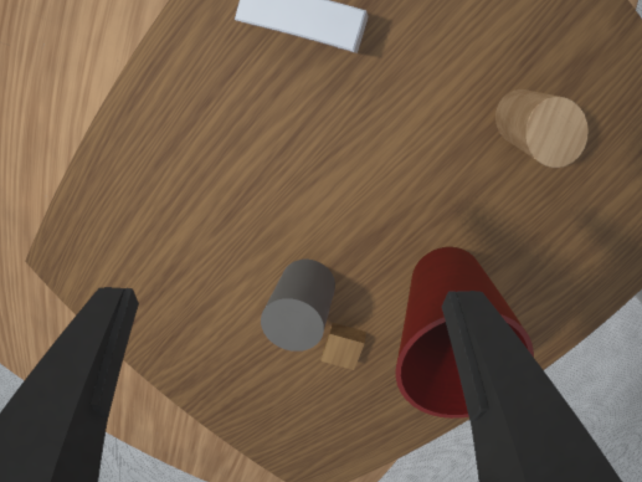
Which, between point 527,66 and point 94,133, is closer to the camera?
point 527,66

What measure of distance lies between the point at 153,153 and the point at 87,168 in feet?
0.25

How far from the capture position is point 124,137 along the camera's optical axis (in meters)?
0.31

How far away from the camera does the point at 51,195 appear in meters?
0.35

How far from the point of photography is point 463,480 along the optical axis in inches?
66.90

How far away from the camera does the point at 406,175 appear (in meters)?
0.29

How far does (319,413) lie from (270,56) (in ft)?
1.07

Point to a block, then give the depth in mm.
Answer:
(302,15), 229 mm

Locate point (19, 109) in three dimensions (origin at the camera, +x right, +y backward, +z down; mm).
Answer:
(-294, -319, -123)

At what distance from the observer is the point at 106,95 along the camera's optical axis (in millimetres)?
301

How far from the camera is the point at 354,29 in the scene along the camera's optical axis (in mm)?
228

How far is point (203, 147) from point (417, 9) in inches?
7.36

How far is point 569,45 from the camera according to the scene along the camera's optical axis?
0.23 meters

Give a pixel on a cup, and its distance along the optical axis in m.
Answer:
(434,350), 0.282 m

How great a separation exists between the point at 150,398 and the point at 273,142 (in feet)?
1.09

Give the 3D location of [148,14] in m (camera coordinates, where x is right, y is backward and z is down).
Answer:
(-0.132, -0.270, -0.173)

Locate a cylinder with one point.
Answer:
(543, 126)

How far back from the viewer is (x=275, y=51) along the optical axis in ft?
0.88
